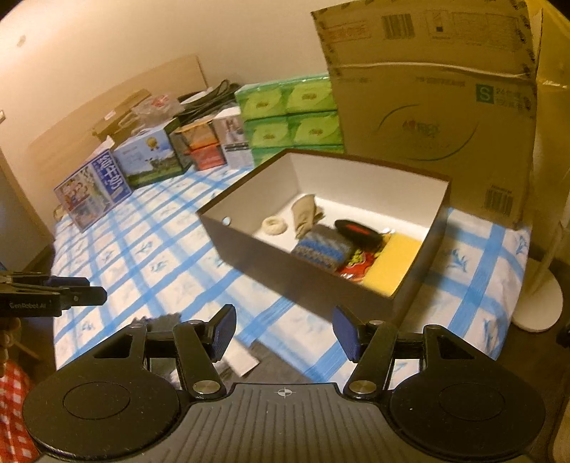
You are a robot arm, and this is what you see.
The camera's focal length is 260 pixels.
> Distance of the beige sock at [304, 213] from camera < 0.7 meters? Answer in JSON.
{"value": true}
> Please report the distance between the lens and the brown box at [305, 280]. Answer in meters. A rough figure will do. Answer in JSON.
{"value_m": 0.32}
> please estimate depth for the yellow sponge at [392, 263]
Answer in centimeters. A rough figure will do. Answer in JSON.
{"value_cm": 35}
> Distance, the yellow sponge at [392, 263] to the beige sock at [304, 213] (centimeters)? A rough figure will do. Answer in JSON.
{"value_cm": 21}
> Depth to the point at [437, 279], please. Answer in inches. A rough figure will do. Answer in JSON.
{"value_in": 14}
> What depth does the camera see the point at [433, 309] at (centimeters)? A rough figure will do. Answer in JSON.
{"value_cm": 32}
